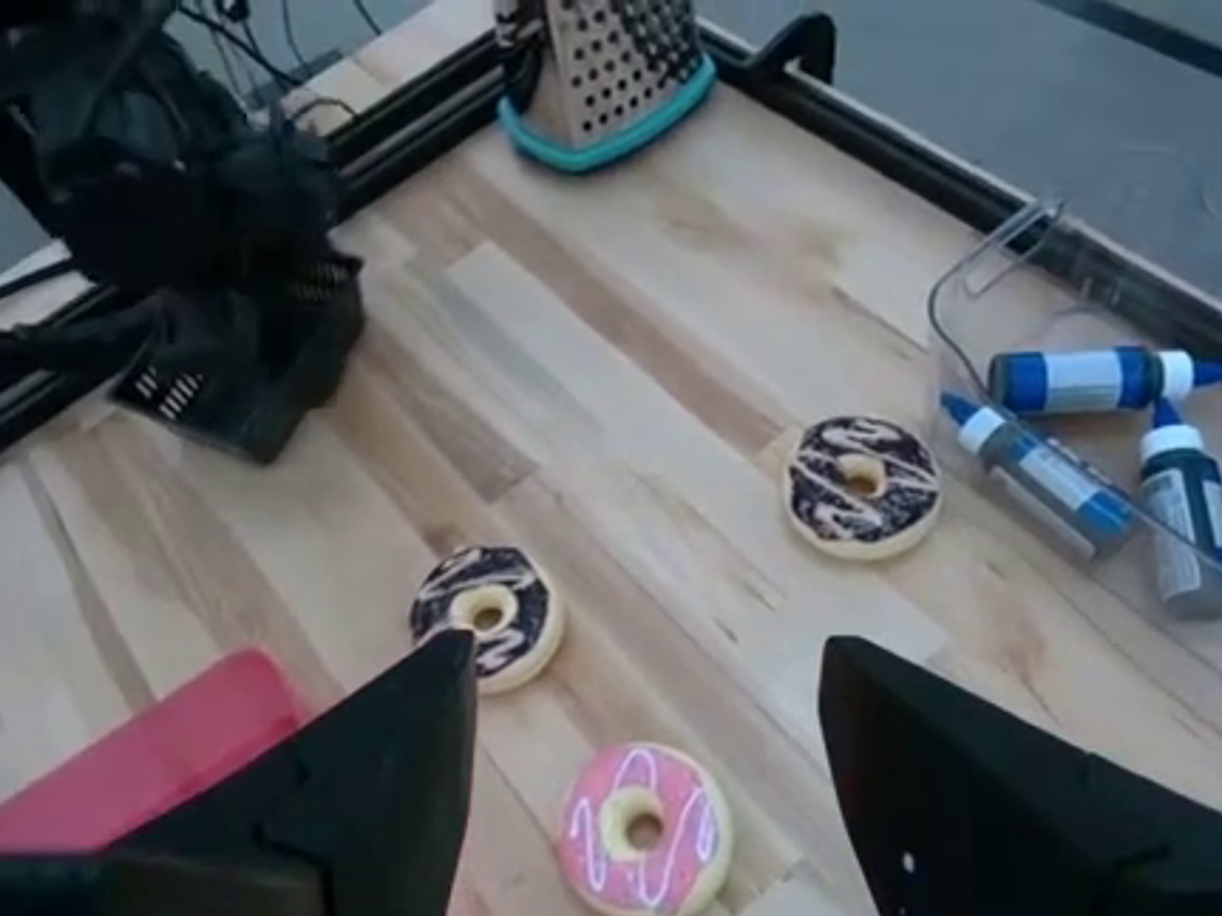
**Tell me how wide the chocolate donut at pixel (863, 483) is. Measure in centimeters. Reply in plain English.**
Something like 7.9 cm.

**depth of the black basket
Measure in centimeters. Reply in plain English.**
It's 58.4 cm away.

